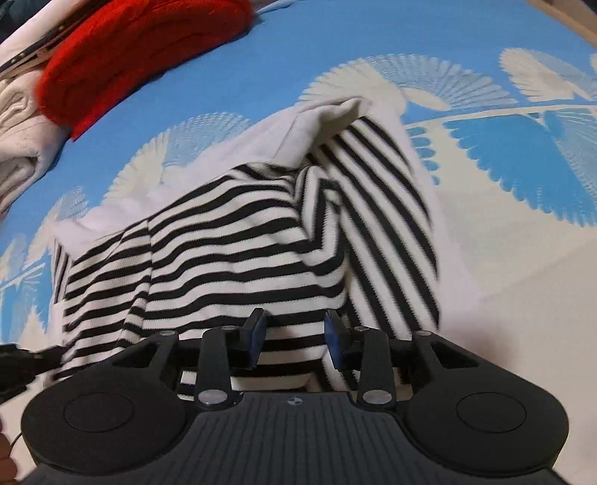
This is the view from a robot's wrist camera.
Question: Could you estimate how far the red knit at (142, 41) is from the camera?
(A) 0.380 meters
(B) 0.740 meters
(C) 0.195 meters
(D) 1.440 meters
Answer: (A) 0.380 meters

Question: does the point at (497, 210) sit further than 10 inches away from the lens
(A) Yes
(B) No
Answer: (B) No

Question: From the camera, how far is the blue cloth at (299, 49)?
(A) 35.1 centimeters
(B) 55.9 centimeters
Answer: (A) 35.1 centimeters

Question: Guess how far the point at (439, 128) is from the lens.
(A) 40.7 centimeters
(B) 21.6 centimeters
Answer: (B) 21.6 centimeters

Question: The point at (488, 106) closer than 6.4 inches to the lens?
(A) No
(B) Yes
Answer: (A) No

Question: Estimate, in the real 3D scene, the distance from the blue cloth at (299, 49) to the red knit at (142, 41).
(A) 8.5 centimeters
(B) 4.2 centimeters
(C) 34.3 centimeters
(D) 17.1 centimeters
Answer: (C) 34.3 centimeters

